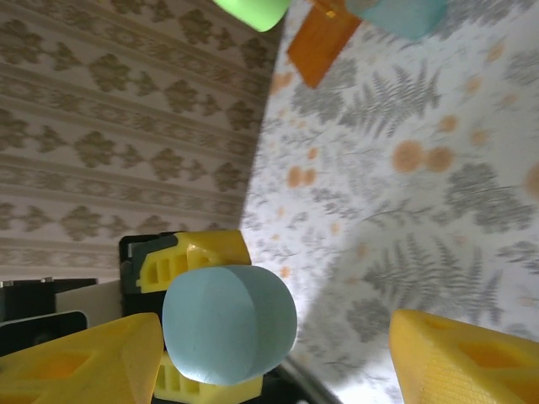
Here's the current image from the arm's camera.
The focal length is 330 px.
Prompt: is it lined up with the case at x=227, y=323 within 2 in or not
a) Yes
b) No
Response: a

